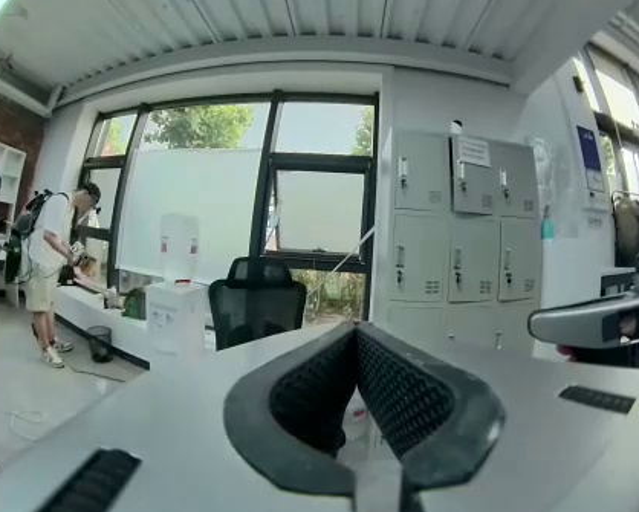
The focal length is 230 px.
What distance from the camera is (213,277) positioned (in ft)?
6.427

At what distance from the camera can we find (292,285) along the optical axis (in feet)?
4.348

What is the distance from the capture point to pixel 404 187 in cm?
102.7

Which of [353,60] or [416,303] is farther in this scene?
[353,60]

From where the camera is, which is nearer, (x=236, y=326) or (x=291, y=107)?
(x=236, y=326)

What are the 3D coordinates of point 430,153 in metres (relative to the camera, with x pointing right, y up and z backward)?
(0.559, 0.510, -1.002)

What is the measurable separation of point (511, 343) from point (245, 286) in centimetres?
147.0

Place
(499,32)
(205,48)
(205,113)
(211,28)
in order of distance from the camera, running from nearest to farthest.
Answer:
1. (499,32)
2. (211,28)
3. (205,48)
4. (205,113)

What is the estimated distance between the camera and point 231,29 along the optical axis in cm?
131.6

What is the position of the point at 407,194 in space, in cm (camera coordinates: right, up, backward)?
(42.3, 28.9, -102.7)

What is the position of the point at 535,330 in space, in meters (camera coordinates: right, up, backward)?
(0.175, -0.071, -0.144)

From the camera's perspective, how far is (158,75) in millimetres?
1636

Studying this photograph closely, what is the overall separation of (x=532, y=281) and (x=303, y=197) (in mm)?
1759

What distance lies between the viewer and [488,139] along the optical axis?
3.112 feet

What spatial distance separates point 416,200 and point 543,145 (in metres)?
1.350

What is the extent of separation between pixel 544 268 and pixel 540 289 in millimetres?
257

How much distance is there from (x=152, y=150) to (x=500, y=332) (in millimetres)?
3266

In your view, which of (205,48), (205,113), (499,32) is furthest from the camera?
(205,113)

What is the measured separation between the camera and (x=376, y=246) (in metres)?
1.520

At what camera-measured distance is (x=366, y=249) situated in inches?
68.47

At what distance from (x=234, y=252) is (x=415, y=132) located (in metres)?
1.629

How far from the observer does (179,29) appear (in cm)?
125.7
